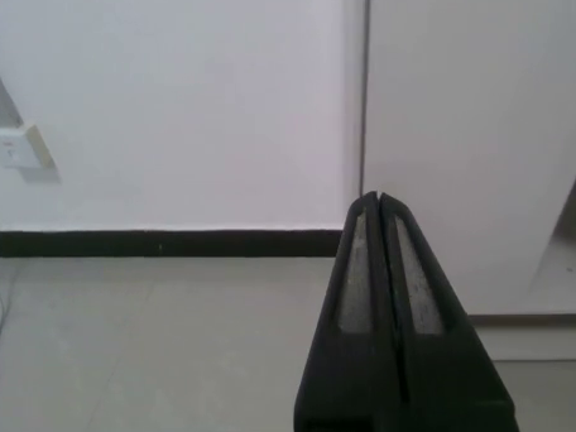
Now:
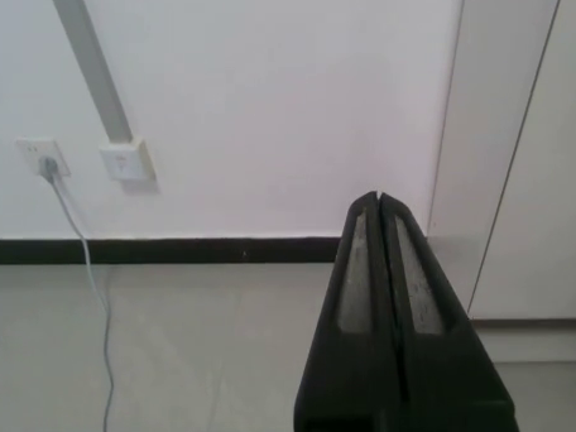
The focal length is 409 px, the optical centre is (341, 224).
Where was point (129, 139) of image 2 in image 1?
[17, 124]
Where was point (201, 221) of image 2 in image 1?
[106, 212]
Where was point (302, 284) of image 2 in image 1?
[213, 279]
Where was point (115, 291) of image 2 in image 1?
[16, 284]
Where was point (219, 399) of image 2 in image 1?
[105, 397]
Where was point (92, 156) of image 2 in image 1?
out of view
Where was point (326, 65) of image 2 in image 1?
[215, 46]
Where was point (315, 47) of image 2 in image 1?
[201, 27]
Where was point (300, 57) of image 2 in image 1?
[186, 38]
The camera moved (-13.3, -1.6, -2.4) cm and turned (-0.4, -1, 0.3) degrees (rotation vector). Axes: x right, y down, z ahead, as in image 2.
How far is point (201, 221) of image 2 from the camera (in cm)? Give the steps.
In image 1: (106, 212)
Lens distortion: small
Without the rotation = (106, 212) rotated by (0.4, 1, -0.3) degrees = (115, 210)
Disparity in x = 115 − 201 = -86 px
Pixels from centre = 115 − 341 = -226 px
Depth = (focal length × move right − pixels from centre × move ahead) ÷ disparity = (409 × (-13.3) − (-226) × (-2.4)) ÷ (-86) = (-5439.7 − 542.4) ÷ (-86) = -5982.1 ÷ (-86) = 69.6 cm
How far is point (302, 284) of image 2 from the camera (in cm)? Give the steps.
In image 1: (213, 279)
Lens distortion: small
Without the rotation = (213, 279) rotated by (0.4, 1, -0.3) degrees = (221, 276)
Disparity in x = 221 − 302 = -81 px
Pixels from centre = 221 − 341 = -120 px
Depth = (focal length × move right − pixels from centre × move ahead) ÷ disparity = (409 × (-13.3) − (-120) × (-2.4)) ÷ (-81) = (-5439.7 − 288) ÷ (-81) = -5727.7 ÷ (-81) = 70.7 cm
